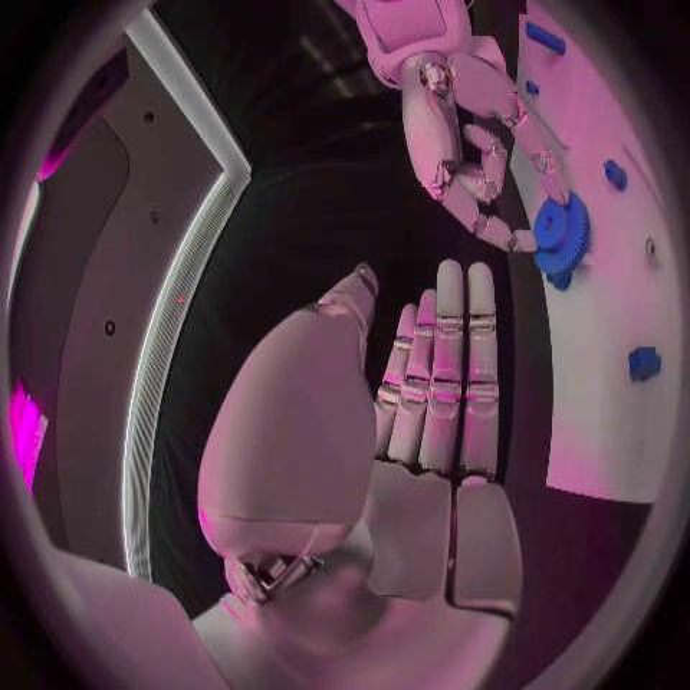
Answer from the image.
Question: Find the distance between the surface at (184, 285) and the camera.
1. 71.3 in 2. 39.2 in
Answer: 2

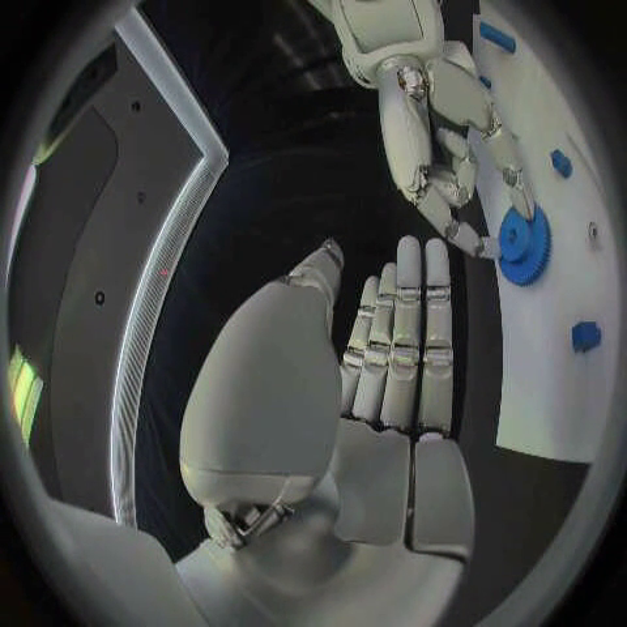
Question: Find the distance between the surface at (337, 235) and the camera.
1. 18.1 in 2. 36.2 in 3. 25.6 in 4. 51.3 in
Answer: 3

